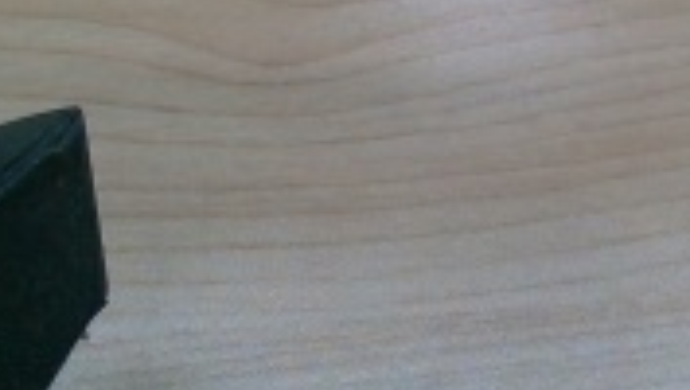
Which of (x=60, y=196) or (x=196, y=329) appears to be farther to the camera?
(x=196, y=329)

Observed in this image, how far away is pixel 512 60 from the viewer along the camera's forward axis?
0.486 ft

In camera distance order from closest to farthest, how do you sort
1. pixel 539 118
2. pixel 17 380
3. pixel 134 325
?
pixel 17 380 → pixel 134 325 → pixel 539 118

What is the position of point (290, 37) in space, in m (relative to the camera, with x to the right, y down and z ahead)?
(-0.009, -0.028, 0.148)

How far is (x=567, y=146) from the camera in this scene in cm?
13.9

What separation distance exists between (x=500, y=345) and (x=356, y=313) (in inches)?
0.81

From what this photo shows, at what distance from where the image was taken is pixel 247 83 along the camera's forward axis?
0.14 meters

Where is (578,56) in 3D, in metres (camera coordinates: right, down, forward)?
(0.043, -0.025, 0.150)

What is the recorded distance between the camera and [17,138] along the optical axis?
8.2 cm

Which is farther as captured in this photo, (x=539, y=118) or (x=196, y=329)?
(x=539, y=118)

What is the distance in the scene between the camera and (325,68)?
0.14 meters

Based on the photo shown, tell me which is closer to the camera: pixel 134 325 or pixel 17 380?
pixel 17 380

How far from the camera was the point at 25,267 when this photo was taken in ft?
0.26

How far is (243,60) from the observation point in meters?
0.14

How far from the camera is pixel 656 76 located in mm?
148

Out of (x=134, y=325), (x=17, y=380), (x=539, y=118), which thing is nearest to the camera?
(x=17, y=380)

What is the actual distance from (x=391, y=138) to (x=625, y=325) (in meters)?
0.05

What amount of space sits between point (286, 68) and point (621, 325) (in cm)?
6.8

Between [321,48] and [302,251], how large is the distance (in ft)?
0.13

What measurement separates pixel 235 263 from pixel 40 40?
0.05 meters

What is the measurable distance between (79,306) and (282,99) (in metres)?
0.06

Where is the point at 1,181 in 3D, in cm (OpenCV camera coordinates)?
(-2.9, -0.1, 7.5)

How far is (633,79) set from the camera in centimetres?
14.7
